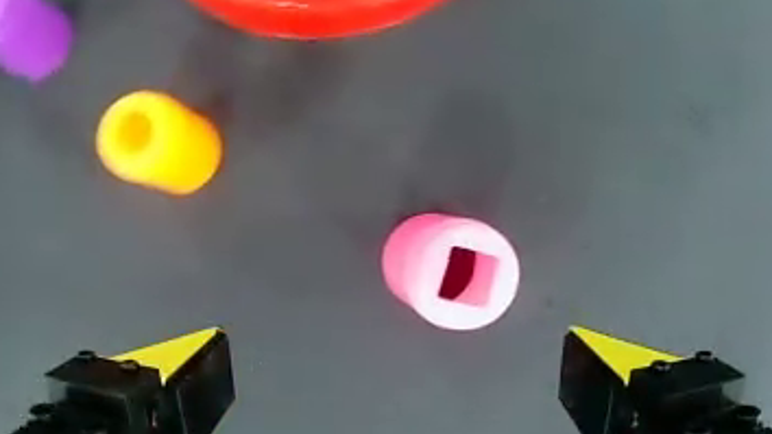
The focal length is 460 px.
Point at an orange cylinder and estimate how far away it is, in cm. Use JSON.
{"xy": [160, 145], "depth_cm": 12.8}
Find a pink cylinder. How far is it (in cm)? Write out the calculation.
Location: (421, 264)
Endpoints: (441, 325), (457, 220)
Apparent span = √((457 − 441)² + (325 − 220)²) = 106 px
Actual span ≈ 3.3 cm
Distance = focal length × actual span / apparent span = 460 × 3.3 / 106 = 14.3 cm
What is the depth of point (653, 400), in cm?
6.8
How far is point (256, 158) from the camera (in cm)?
18.3
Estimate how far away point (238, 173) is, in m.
0.18
